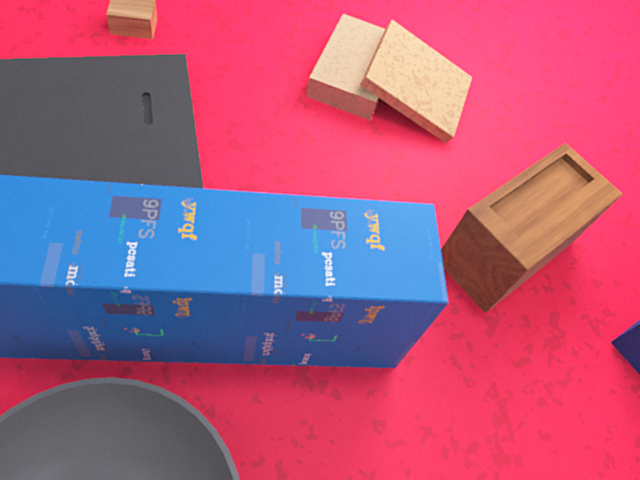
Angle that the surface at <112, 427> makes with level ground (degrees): 39°
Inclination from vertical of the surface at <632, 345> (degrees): 0°
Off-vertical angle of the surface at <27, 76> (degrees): 90°
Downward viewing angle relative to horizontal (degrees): 58°
